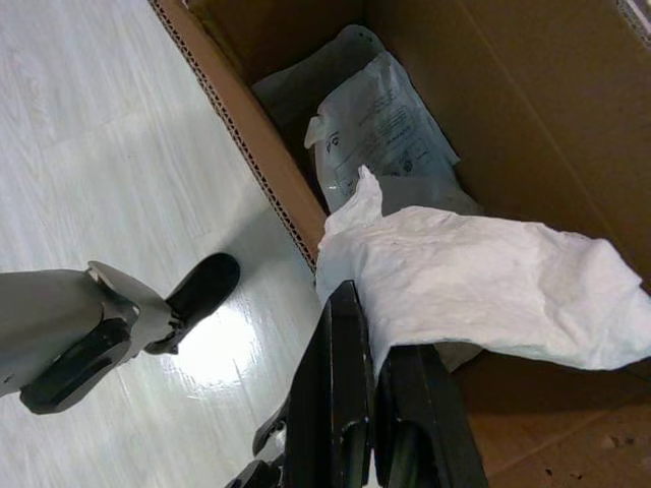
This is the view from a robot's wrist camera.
- distance from the spot at <548, 270> to the spot at <118, 59> (centimeters)?
- I'd say 72.9 centimeters.
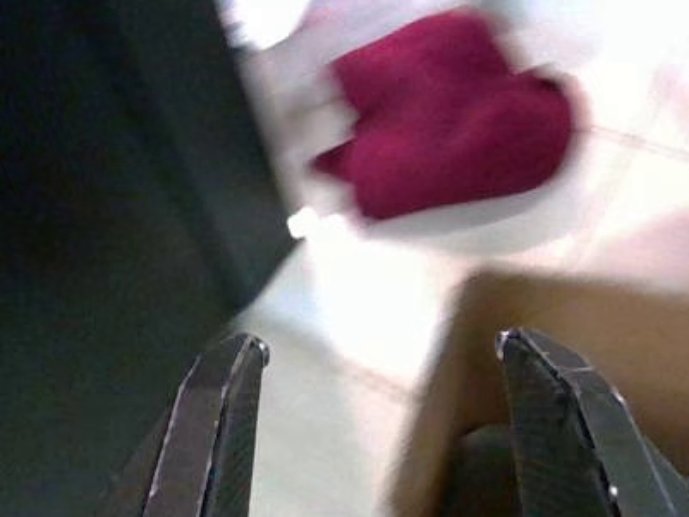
- distance from the red cloth @ <449, 121> to the spot at <239, 222> (centimeters)?
- I'd say 29.8 centimeters.
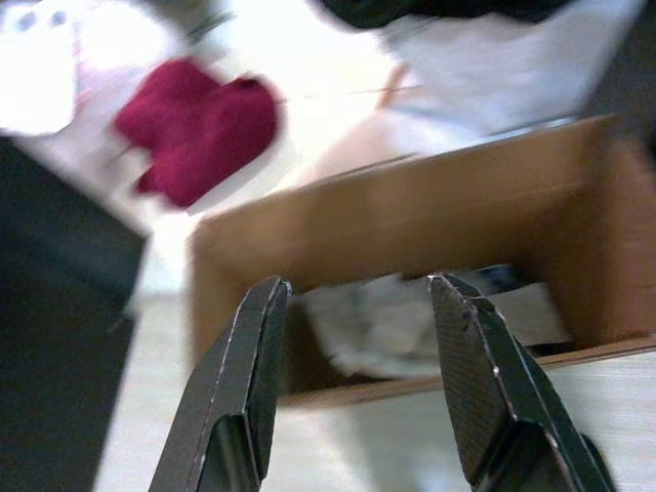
- distance from the spot at <291, 66> to the spot at <275, 154> (centimeters)?
- I'd say 25.4 centimeters.
